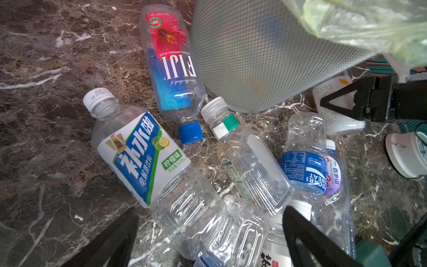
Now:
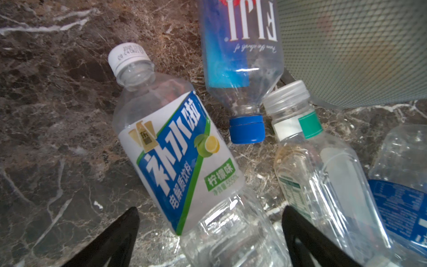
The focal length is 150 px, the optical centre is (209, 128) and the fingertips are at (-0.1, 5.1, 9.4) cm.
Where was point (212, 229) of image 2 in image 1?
[171, 195]
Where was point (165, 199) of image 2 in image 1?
[136, 180]
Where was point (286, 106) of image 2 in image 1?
[214, 113]
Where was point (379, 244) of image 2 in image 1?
[287, 191]
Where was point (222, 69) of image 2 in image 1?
[166, 96]
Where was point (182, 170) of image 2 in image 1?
[146, 160]
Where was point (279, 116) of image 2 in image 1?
[212, 120]
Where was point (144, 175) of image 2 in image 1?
[119, 169]
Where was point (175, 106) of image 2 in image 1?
[136, 122]
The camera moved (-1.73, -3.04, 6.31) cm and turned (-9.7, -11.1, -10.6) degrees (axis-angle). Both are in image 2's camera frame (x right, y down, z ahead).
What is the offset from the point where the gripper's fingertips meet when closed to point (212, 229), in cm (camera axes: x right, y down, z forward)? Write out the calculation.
Same point in image 1: (171, 195)
Lens distortion: small
With the camera's turn undone = (171, 195) rotated by (9.7, 11.1, 10.6) degrees = (194, 160)
Disparity in y = 160 - 229 = -69 px
Pixels from centre = 160 - 128 = 32 px
Depth = (focal length * move down - pixels from centre * move ahead) / disparity = (150 * (-3.04) - 32 * 6.31) / (-69) = (-456 - 201.92) / (-69) = -657.92 / (-69) = 9.5 cm
Right of the camera ~ 0.2 cm
Down from the camera ~ 6.0 cm
Offset = (right, down, depth) - fingertips = (0.2, 6.0, 9.5) - (-0.1, 5.1, 9.4) = (0.3, 0.9, 0.1) cm
Between the fingers? yes
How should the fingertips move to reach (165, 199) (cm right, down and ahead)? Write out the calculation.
Same point in image 1: (136, 180)
Lens distortion: small
With the camera's turn undone = (136, 180) rotated by (9.7, 11.1, 10.6) degrees = (166, 140)
Disparity in y = 140 - 199 = -59 px
Pixels from centre = 140 - 128 = 12 px
Depth = (focal length * move down - pixels from centre * move ahead) / disparity = (150 * (-3.04) - 12 * 6.31) / (-59) = (-456 - 75.72) / (-59) = -531.72 / (-59) = 9.0 cm
Right of the camera ~ -2.6 cm
Down from the camera ~ 4.0 cm
Offset = (right, down, depth) - fingertips = (-2.6, 4.0, 9.0) - (-0.1, 5.1, 9.4) = (-2.5, -1.1, -0.4) cm
Between the fingers? maybe
